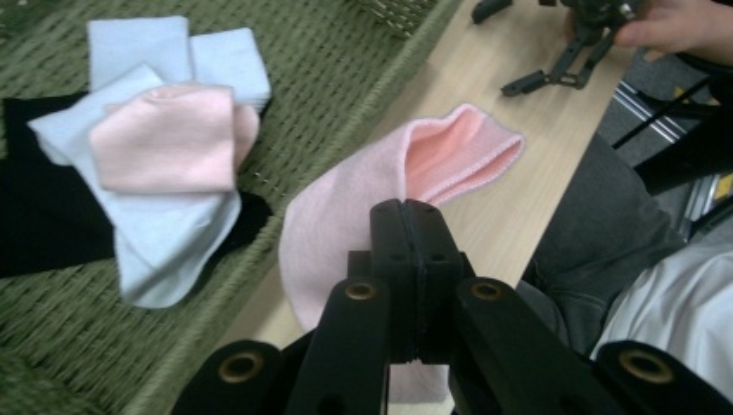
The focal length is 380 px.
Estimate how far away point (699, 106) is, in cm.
120.8
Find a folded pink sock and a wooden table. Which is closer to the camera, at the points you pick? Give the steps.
Folded pink sock: at (163, 137), depth: about 22.7 cm
Wooden table: at (519, 208), depth: about 35.0 cm
Compare the depths: 22.7 < 35.0
Answer: folded pink sock
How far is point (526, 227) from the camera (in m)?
0.348
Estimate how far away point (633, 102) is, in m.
1.211
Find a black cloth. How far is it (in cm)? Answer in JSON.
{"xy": [44, 215], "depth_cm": 24.2}
